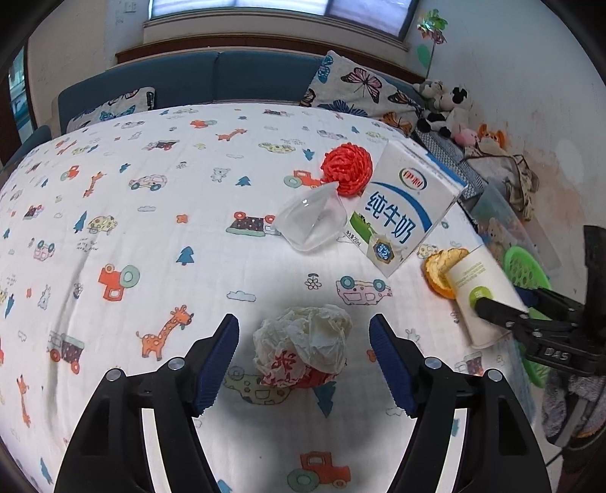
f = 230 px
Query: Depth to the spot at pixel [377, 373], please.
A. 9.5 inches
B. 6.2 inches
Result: B. 6.2 inches
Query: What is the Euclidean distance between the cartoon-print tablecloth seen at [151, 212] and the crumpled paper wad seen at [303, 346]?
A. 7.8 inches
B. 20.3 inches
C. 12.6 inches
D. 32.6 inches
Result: A. 7.8 inches
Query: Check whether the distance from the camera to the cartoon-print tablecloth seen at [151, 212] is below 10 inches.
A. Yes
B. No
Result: A. Yes
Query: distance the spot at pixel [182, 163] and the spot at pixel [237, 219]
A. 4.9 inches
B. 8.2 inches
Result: A. 4.9 inches
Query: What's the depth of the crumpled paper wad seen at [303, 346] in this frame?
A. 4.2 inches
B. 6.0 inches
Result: A. 4.2 inches
